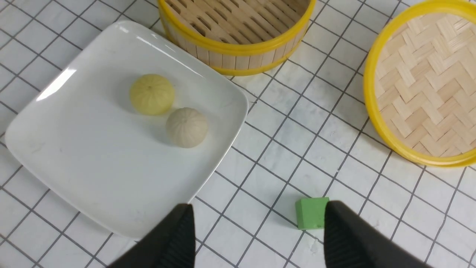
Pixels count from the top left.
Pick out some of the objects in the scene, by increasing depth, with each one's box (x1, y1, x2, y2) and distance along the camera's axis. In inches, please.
- green block: [295, 197, 329, 230], 15.3 in
- beige ball: [166, 108, 208, 148], 16.1 in
- yellow ball: [129, 74, 174, 115], 16.6 in
- white plate: [6, 22, 248, 239], 17.2 in
- bamboo steamer basket: [364, 0, 476, 167], 18.7 in
- bamboo steamer basket: [158, 0, 316, 76], 18.9 in
- woven bamboo lid: [165, 0, 310, 44], 19.1 in

